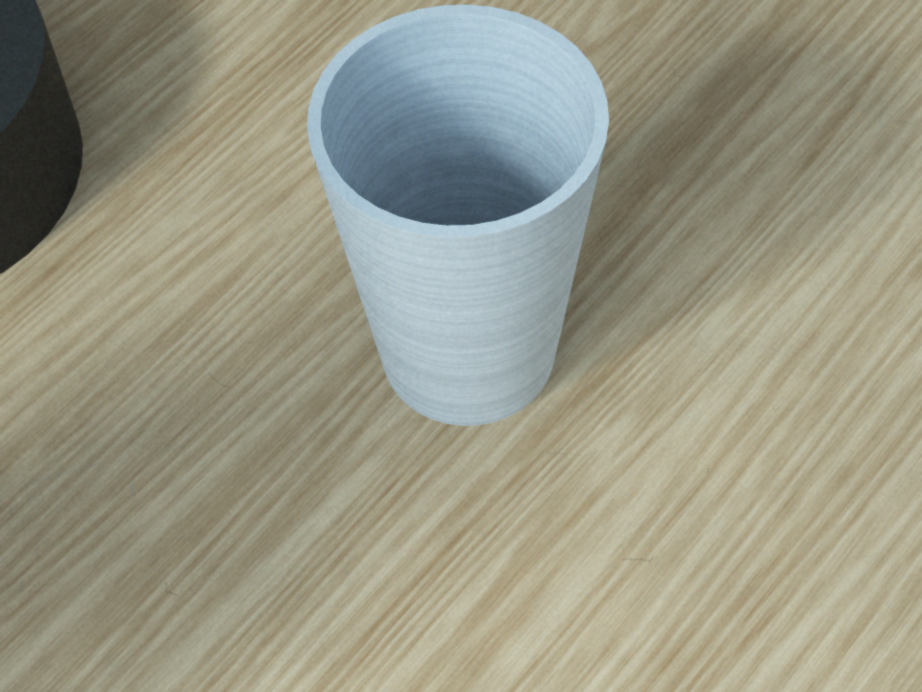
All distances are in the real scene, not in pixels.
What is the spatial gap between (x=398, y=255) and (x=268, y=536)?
9.9cm

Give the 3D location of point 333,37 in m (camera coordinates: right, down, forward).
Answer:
(-0.040, -0.098, 0.520)

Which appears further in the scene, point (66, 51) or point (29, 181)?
point (66, 51)

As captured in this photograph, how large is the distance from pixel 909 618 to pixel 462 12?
18.5 cm

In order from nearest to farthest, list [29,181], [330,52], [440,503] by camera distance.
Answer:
1. [440,503]
2. [29,181]
3. [330,52]

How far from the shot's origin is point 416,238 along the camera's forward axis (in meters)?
0.357

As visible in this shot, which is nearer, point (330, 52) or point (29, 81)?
point (29, 81)

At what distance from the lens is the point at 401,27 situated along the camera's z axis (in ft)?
1.273

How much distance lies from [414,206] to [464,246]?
7.9cm

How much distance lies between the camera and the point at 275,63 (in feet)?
1.690

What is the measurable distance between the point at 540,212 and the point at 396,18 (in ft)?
0.218

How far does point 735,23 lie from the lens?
51.9 centimetres

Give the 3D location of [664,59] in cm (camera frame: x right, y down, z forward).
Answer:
(6.3, -8.9, 51.2)

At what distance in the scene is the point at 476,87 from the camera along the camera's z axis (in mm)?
406

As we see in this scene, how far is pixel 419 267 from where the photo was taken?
36.8 centimetres

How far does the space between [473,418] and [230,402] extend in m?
0.067

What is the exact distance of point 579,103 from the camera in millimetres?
384

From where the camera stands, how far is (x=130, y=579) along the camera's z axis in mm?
422

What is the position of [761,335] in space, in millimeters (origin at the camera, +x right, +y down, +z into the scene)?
(83, -3, 456)

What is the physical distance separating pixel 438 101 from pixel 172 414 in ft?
0.375

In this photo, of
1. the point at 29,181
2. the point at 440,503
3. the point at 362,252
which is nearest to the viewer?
the point at 362,252

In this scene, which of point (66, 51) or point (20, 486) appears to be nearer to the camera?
point (20, 486)

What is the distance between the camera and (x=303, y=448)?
441 mm
